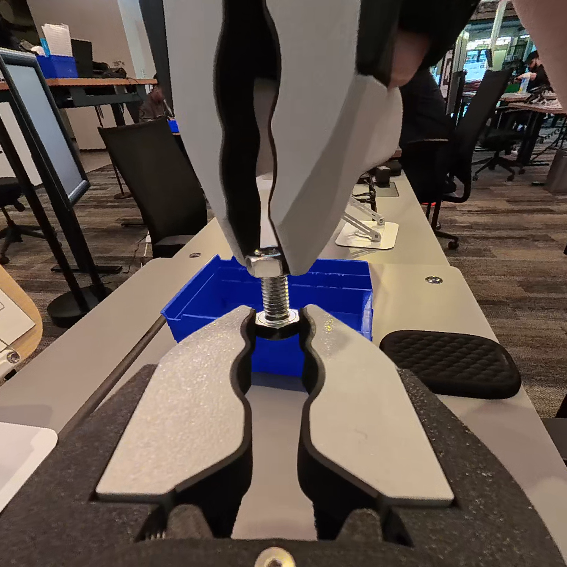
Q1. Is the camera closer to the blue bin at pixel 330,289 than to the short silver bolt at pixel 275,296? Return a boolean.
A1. False

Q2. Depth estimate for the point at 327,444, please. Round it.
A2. 7 centimetres

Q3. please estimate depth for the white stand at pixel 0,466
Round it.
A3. 37 centimetres

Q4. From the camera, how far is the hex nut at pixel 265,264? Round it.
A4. 12 centimetres

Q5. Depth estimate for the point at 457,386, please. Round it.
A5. 44 centimetres

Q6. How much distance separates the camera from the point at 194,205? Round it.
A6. 168 centimetres

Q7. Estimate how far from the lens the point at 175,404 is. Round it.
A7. 8 centimetres

